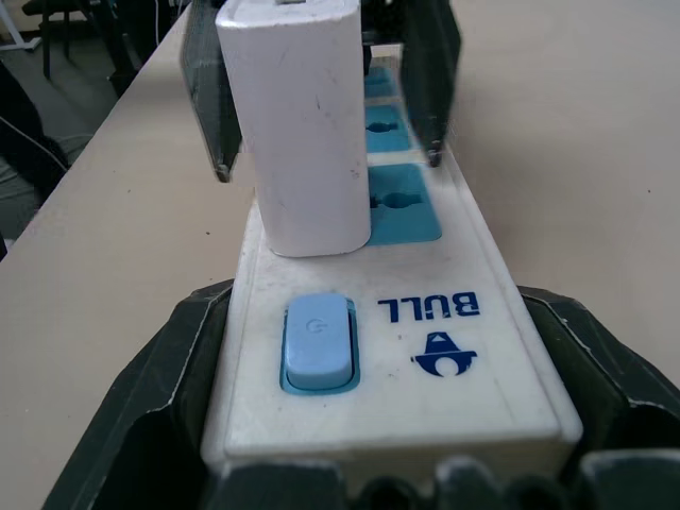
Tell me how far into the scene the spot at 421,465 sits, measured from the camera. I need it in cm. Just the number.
6.2

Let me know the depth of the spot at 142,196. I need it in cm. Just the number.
17.9

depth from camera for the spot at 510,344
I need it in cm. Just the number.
7.0

